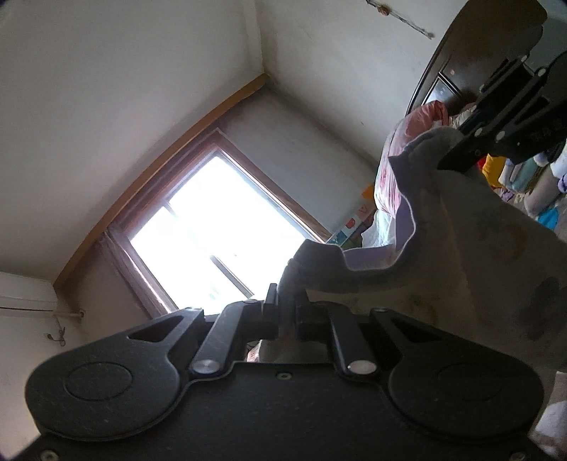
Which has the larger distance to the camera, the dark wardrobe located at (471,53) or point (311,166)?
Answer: Point (311,166) is farther.
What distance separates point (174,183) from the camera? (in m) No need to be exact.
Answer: Close to 2.19 metres.
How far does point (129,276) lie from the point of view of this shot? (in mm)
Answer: About 1832 millimetres from the camera.
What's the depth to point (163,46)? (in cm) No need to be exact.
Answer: It's about 135 centimetres away.
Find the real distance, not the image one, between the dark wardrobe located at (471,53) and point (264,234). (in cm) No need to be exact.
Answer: 189 centimetres or so.
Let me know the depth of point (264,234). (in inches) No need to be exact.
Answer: I'd say 84 inches.
